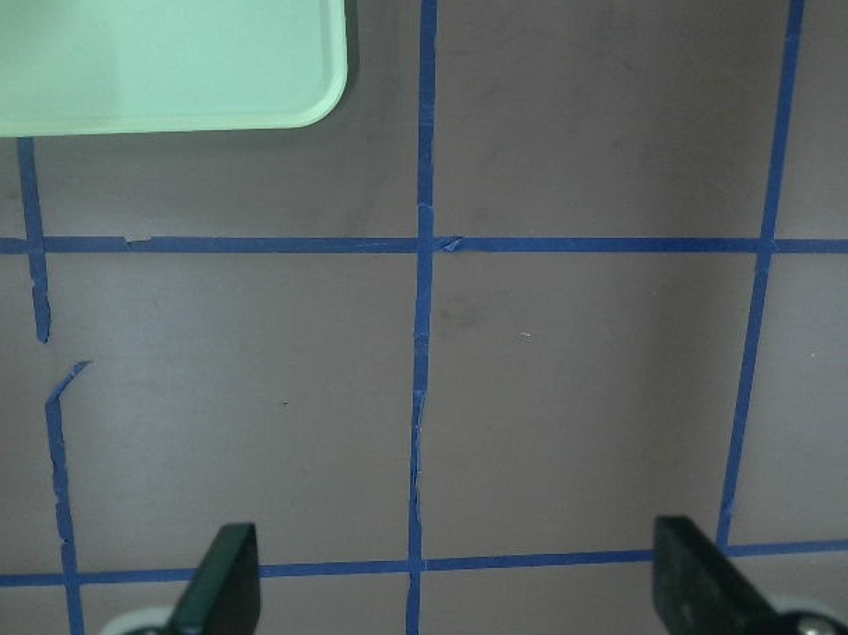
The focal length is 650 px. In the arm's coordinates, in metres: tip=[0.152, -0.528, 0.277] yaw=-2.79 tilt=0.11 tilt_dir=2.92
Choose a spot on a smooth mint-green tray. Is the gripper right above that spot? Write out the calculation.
Smooth mint-green tray: pixel (69, 48)
Going straight down, the gripper lands at: (384, 321)
Error right in the image ≈ -0.179 m
Error up in the image ≈ 0.172 m
Image right, in the arm's axes = (cos(yaw), sin(yaw)) = (cos(-2.79), sin(-2.79)) = (-0.939, -0.344)
Image up, in the arm's axes = (-sin(yaw), cos(yaw)) = (0.344, -0.939)
Move = error right · image right + error up · image up = -0.179 · (-0.939, -0.344) + 0.172 · (0.344, -0.939) = (0.227, -0.100) m
Target = tip + move = (0.152, -0.528) + (0.227, -0.100) = (0.379, -0.628) m
Length of the move = √(0.227² + (-0.100)²) = 0.248 m
Lined up (within 0.02 m)? 0.248 ≥ 0.02, so no
